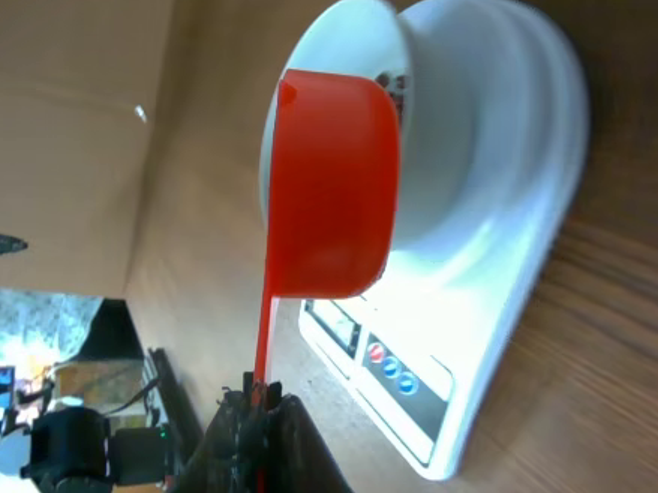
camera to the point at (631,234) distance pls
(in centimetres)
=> Close to 19.4 centimetres.
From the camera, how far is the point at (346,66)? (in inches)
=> About 8.7 inches from the camera.
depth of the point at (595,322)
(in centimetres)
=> About 20.1 centimetres.
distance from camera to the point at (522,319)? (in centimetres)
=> Roughly 22.7 centimetres.
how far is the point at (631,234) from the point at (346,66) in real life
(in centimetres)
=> Roughly 13.2 centimetres in a straight line.
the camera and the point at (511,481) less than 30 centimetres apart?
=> Yes
